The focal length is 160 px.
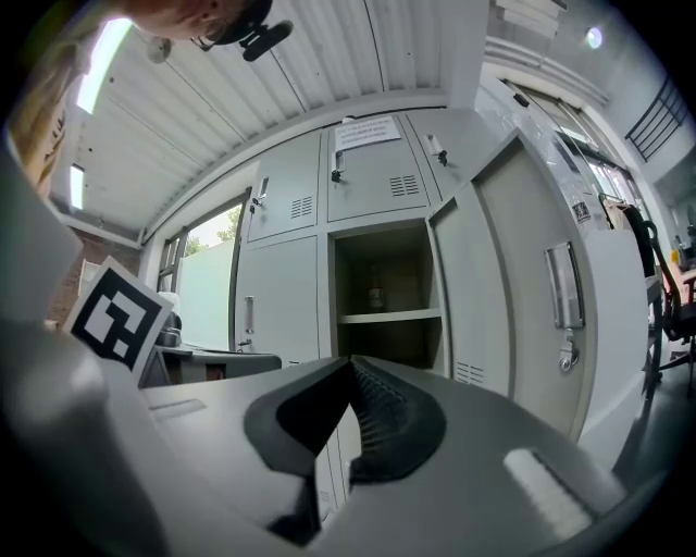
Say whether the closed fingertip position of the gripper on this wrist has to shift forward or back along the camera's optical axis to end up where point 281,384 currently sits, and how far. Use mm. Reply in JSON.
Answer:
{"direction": "back", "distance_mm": 42}

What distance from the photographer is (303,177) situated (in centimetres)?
46.5

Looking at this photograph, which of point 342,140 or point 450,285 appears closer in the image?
point 450,285

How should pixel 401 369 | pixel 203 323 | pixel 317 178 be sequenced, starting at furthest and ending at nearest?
pixel 203 323 > pixel 317 178 > pixel 401 369

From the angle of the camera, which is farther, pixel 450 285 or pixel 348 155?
pixel 348 155

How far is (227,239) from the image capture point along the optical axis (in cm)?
166.3

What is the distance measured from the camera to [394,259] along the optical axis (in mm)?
716

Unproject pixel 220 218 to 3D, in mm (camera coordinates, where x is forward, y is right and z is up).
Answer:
(1829, -1755, 793)

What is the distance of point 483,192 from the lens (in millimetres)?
195

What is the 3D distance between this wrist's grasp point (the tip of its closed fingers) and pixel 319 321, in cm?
26.6

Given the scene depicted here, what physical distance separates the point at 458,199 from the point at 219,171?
2357 millimetres

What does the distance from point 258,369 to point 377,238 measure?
1.303 feet

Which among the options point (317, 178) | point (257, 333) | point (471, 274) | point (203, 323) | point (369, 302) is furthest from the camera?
point (203, 323)

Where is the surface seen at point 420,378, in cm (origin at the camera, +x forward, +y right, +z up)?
(7.2, 3.6, -5.2)

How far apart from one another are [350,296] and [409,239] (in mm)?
329

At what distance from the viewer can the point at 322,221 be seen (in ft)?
1.348

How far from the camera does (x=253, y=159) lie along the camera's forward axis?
1.355 metres

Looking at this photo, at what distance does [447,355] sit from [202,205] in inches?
116.07

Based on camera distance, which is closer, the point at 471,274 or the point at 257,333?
the point at 471,274

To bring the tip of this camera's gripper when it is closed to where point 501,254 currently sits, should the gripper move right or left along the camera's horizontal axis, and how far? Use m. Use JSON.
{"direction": "right", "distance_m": 0.217}

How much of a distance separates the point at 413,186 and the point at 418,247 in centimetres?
23.9

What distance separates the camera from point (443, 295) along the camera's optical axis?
0.973 ft

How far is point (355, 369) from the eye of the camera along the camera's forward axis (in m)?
0.095

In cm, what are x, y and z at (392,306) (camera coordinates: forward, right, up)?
(68.3, 18.3, -12.8)

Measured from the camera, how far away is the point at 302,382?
6.9 cm

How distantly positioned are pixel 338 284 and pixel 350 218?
0.175 metres

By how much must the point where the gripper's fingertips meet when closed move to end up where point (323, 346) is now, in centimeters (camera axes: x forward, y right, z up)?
(24.0, -5.0, -10.3)
